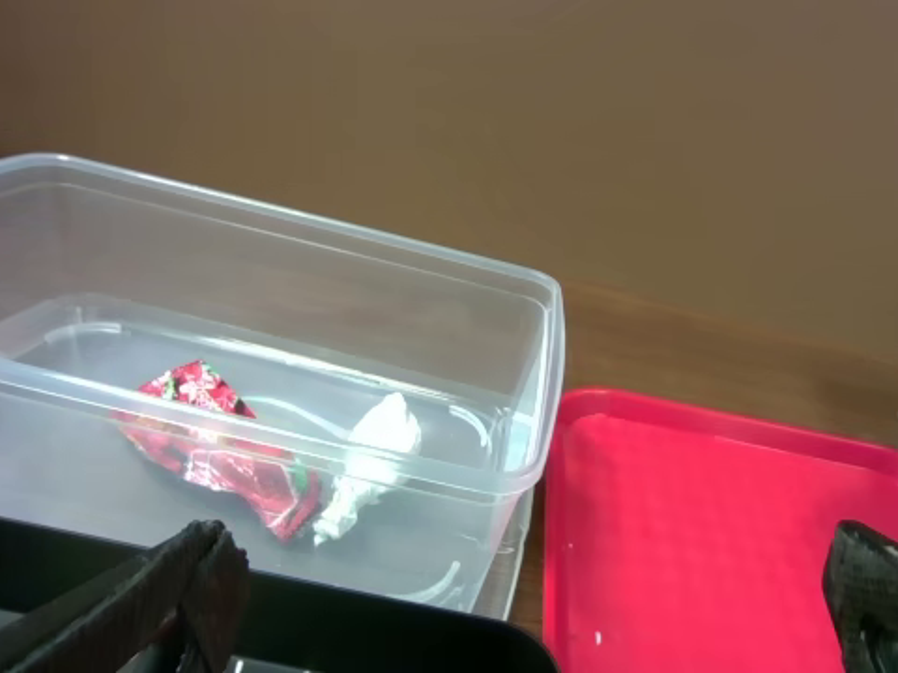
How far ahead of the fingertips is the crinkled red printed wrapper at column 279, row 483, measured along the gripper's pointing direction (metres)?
0.157 m more.
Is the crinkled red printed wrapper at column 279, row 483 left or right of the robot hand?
For the crinkled red printed wrapper at column 279, row 483, it's left.
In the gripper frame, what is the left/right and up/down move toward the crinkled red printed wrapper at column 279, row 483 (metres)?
The in-plane displacement from the gripper axis to the crinkled red printed wrapper at column 279, row 483 amounts to 0.121 m left and 0.116 m down.
